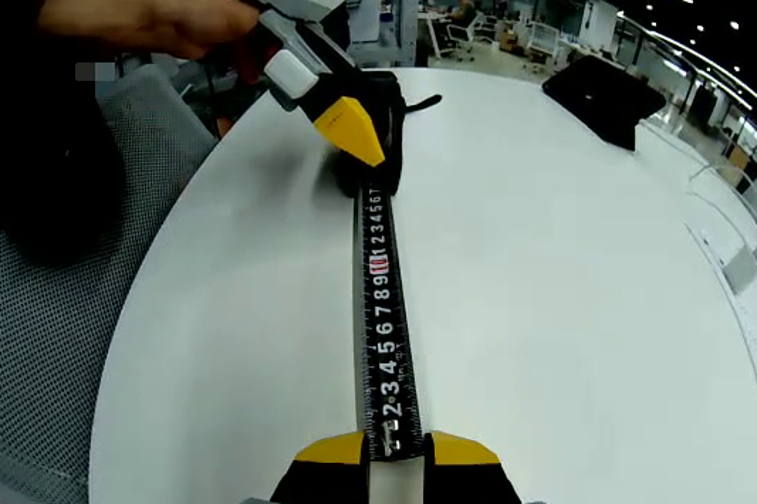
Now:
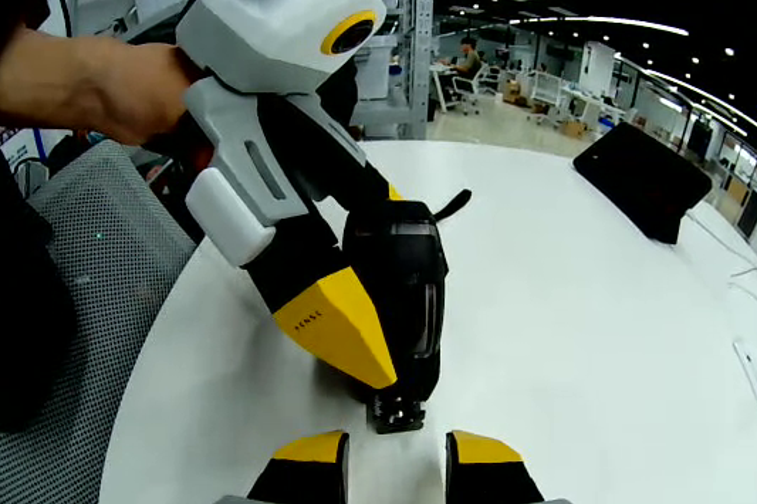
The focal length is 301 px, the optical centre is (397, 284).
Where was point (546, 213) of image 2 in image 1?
[506, 114]
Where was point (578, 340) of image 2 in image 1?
[521, 182]
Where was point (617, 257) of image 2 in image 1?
[568, 146]
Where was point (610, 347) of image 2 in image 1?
[550, 191]
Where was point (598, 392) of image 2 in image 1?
[538, 214]
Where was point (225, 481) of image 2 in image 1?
[236, 264]
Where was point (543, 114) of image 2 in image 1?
[540, 63]
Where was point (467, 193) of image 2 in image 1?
[439, 97]
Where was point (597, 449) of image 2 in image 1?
[538, 249]
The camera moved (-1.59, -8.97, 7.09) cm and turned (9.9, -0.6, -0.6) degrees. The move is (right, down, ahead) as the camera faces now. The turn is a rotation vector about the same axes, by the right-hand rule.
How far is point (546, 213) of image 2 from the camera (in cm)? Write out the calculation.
In image 1: (506, 114)
Lens distortion: too large to triangulate
Estimated depth ≈ 31.6 cm
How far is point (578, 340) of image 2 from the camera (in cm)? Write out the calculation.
In image 1: (521, 182)
Lens distortion: too large to triangulate
Estimated depth ≈ 19.1 cm
